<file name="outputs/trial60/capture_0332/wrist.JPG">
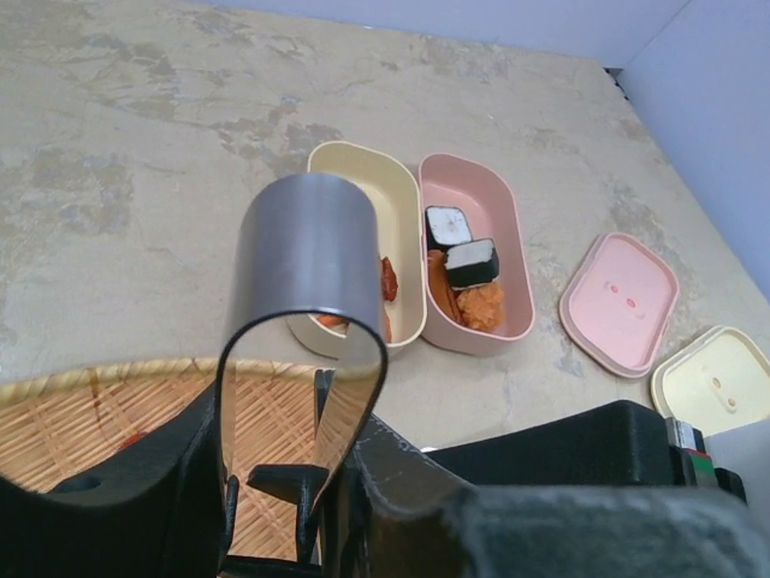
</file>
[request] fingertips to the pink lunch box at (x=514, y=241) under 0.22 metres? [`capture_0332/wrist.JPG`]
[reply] nope
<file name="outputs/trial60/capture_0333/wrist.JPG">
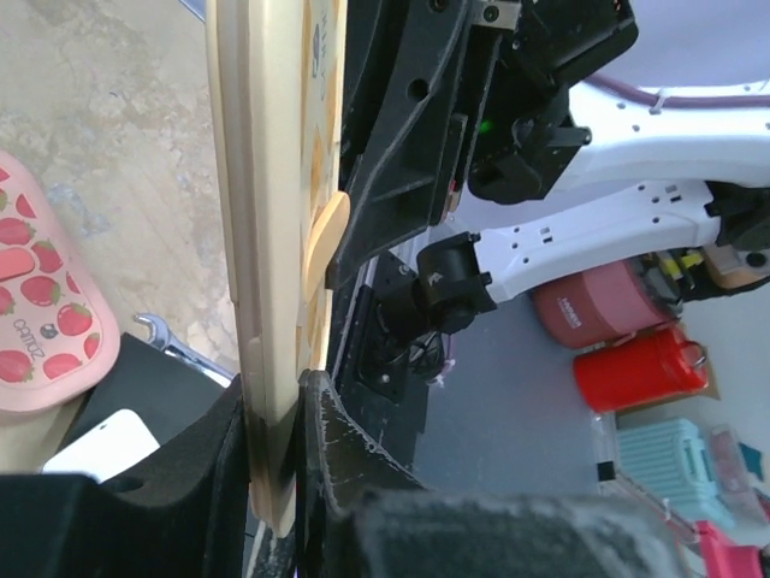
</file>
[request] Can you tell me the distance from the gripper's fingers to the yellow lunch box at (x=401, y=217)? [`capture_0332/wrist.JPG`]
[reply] 0.339 metres
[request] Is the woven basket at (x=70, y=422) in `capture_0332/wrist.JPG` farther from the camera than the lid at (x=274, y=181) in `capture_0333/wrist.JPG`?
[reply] yep
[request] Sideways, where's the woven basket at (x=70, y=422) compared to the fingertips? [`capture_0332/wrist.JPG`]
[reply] left 0.130 metres
